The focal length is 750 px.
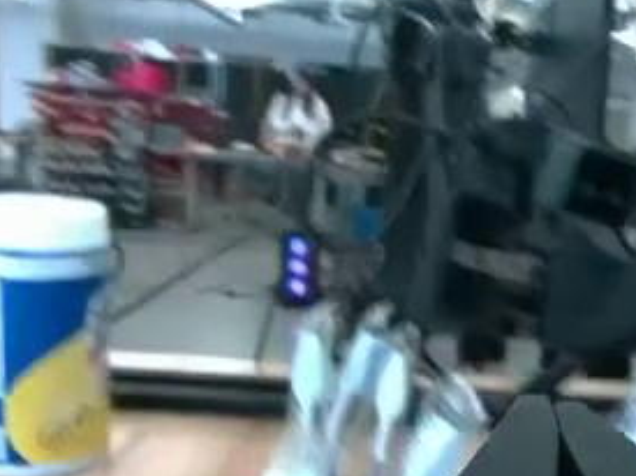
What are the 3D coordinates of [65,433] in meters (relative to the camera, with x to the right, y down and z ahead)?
(-0.204, 0.164, 0.667)

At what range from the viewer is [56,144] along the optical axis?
521.2cm

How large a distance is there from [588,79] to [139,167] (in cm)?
440.4

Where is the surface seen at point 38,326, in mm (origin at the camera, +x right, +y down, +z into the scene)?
(-212, 71, 637)

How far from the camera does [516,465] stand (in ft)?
0.26

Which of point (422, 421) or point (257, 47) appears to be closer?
point (422, 421)

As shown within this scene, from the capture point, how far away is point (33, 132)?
520.7cm

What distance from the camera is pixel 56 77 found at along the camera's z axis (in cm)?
521.9

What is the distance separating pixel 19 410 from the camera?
0.65 meters

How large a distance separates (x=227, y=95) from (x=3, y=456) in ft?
15.39

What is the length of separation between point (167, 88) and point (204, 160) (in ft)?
1.62

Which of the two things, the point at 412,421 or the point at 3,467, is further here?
the point at 3,467

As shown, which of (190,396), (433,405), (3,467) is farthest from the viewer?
(190,396)

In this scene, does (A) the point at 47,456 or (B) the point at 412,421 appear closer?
(B) the point at 412,421

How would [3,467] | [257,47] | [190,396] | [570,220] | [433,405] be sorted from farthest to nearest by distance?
[257,47]
[190,396]
[3,467]
[570,220]
[433,405]

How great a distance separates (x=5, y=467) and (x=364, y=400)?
0.42 meters

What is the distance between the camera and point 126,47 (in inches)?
204.95

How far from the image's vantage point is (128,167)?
5.24 m

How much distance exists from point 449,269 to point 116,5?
5217 mm

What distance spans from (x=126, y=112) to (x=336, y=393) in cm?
507.6

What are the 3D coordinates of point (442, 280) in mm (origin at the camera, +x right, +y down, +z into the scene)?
(58, 20, 346)

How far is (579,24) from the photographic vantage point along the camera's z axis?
3.691 ft

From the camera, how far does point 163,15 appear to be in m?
5.20
